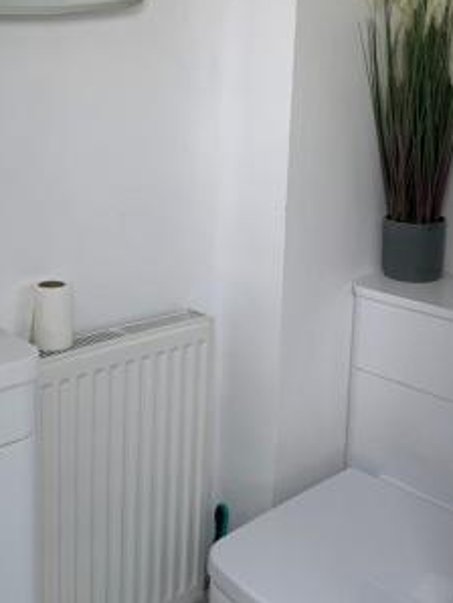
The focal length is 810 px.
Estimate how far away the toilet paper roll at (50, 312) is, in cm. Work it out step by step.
Endpoints: (52, 279), (52, 353)
Physical size ≈ 11.4 cm
Size in the image = 353 - 279 = 74 px
Distance from the camera = focal length · physical size / size in the image = 810 · 11.4 / 74 = 124.8 cm
